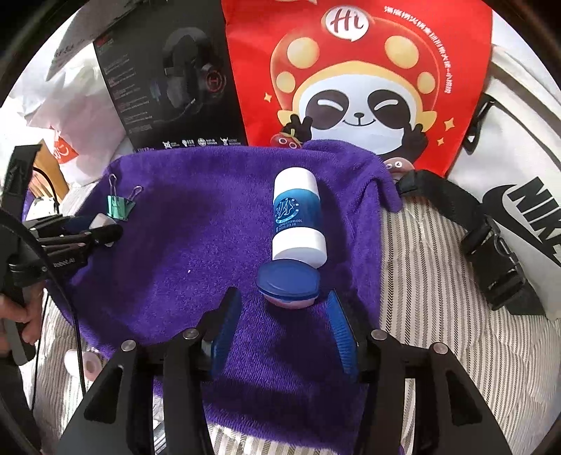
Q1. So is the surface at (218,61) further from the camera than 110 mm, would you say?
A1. yes

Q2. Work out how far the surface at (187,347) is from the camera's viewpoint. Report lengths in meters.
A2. 0.067 m

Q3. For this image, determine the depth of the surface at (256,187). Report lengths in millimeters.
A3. 201 mm

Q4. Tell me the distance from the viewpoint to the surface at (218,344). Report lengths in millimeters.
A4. 74 mm

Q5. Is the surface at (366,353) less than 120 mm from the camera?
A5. yes

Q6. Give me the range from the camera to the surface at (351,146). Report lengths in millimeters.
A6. 166 mm

